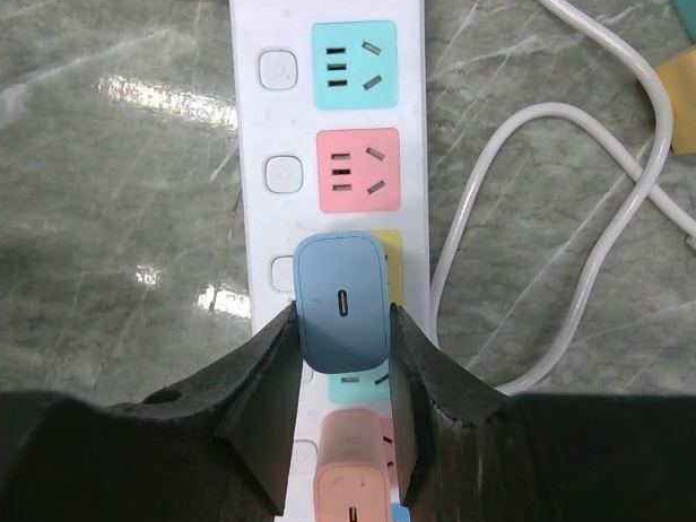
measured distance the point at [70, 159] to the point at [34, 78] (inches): 1.6
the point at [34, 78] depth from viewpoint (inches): 8.3
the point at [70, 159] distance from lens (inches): 8.5
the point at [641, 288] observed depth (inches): 8.6
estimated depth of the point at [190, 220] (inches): 8.6
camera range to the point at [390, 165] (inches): 7.2
